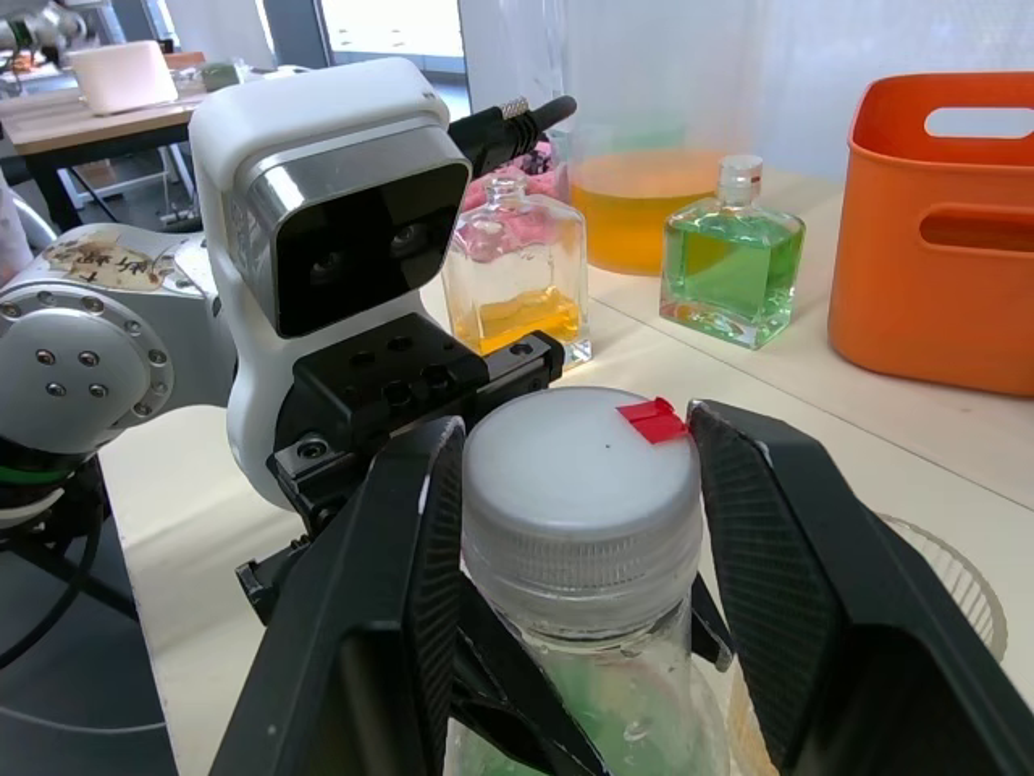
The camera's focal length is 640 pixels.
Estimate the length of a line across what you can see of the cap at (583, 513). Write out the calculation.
Real size ≈ 4.4 cm
Edge pixels: (583, 387), (583, 632)
Size in pixels = 632 − 387 = 245 px
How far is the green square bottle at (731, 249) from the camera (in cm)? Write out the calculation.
Real size ≈ 12.9 cm
Edge pixels: (717, 337), (747, 155)
Size in pixels = √((747 − 717)² + (337 − 155)²) = 184 px
Distance from the camera = focal length × real size / size in pixels = 640 × 12.9 / 184 = 44.9 cm
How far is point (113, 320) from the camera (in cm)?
19.6
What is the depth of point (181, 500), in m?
0.381
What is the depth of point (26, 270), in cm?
19.2
